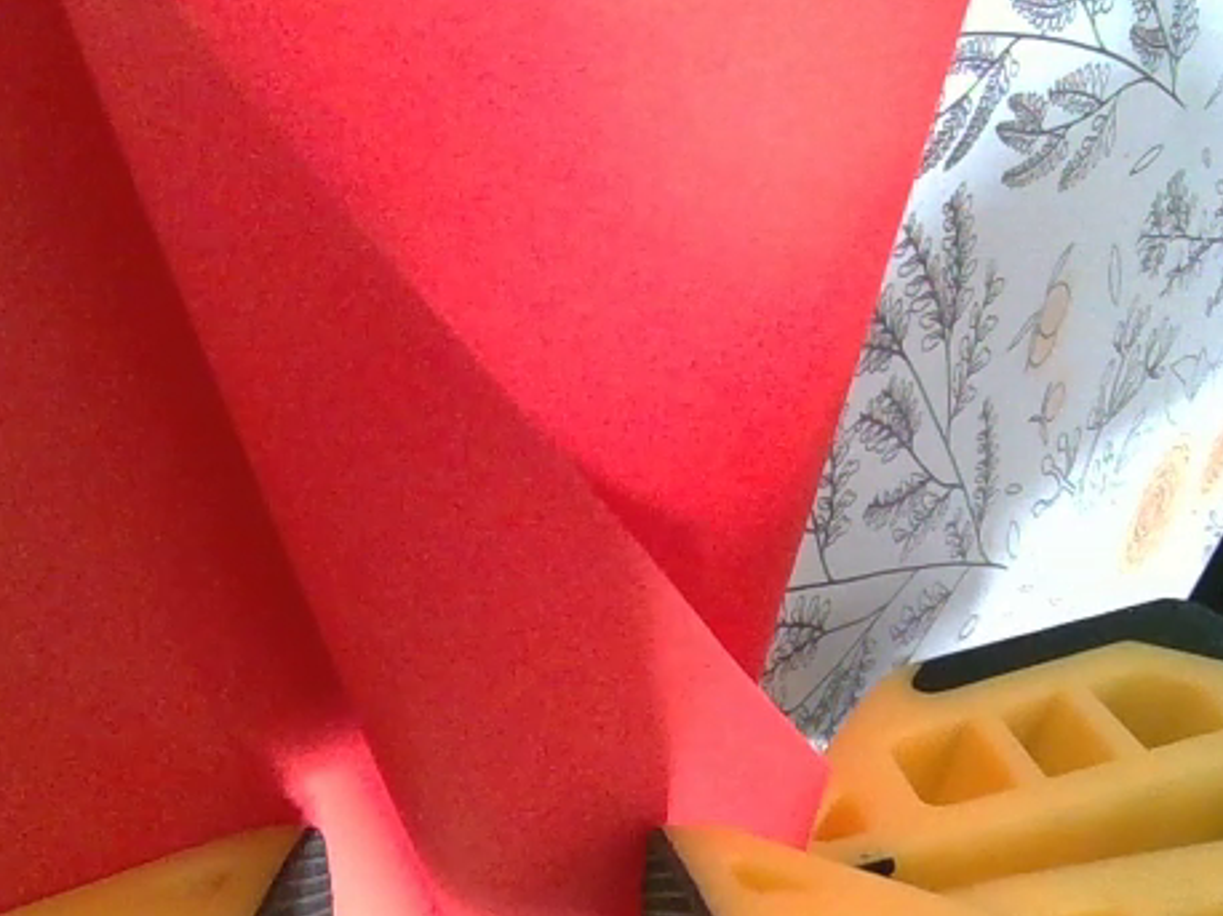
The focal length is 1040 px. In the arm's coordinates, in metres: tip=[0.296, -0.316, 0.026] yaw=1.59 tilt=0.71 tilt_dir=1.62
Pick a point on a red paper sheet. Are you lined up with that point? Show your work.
Red paper sheet: pixel (516, 161)
Going straight down, the gripper lands at: (483, 871)
Offset right in the image ≈ 0.011 m
Offset up in the image ≈ 0.060 m
Image right, in the arm's axes = (cos(yaw), sin(yaw)) = (cos(1.59), sin(1.59)) = (-0.019, 1.000)
Image up, in the arm's axes = (-sin(yaw), cos(yaw)) = (-1.000, -0.019)
Move = offset right × image right + offset up × image up = 0.011 × (-0.019, 1.000) + 0.060 × (-1.000, -0.019) = (-0.060, 0.010) m
New position = tip + move = (0.296, -0.316) + (-0.060, 0.010) = (0.236, -0.306) m
Length of the move = √((-0.060)² + 0.010²) = 0.061 m
Lined up (within 0.02 m)? 0.061 ≥ 0.02, so no
